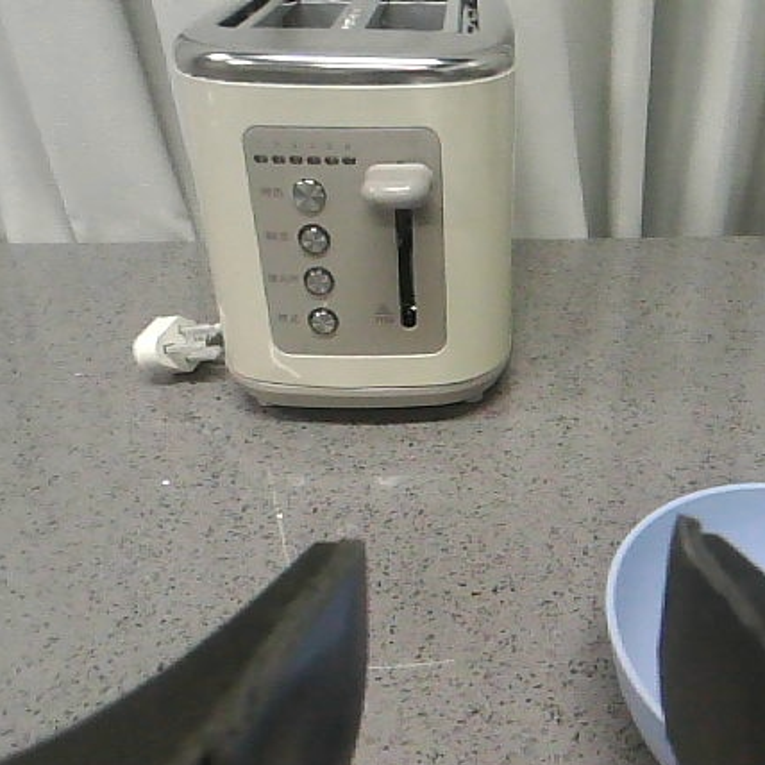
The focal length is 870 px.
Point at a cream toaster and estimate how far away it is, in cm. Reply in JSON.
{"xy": [351, 126], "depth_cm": 36.7}
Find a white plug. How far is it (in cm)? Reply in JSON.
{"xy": [176, 344], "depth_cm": 47.5}
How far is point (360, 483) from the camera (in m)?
0.41
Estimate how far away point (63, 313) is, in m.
0.56
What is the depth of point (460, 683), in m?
0.32
